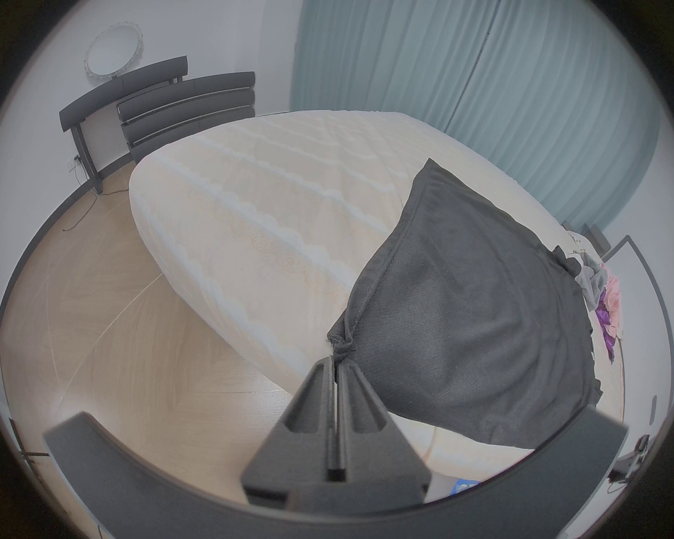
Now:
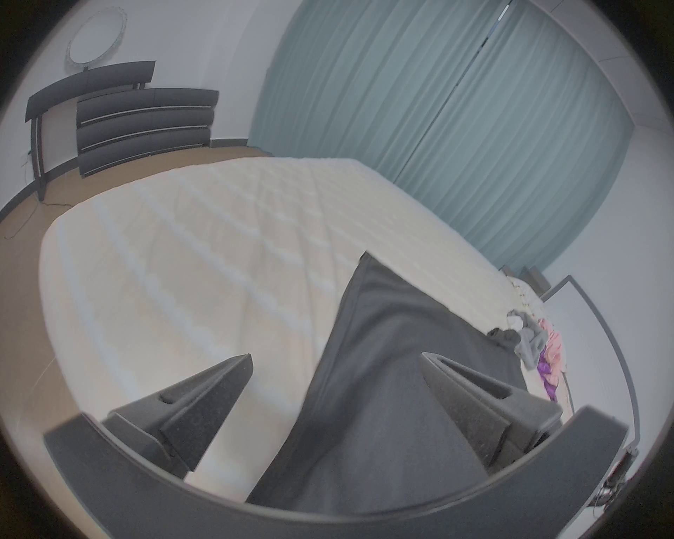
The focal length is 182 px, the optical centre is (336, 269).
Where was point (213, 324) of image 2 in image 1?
[319, 181]
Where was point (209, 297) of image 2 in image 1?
[312, 169]
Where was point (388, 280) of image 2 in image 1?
[451, 181]
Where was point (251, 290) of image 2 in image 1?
[343, 169]
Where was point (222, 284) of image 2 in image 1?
[320, 164]
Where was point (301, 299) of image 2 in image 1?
[383, 178]
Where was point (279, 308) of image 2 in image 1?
[368, 179]
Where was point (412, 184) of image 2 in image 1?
[463, 134]
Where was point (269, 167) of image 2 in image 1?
[328, 114]
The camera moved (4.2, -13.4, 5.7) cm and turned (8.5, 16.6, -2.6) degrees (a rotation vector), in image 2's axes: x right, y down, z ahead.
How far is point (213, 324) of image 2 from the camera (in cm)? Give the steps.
Match in image 1: (319, 181)
Lens distortion: too large to triangulate
Depth ≈ 15.5 cm
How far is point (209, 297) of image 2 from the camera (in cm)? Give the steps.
Match in image 1: (312, 169)
Lens distortion: too large to triangulate
Depth ≈ 17.0 cm
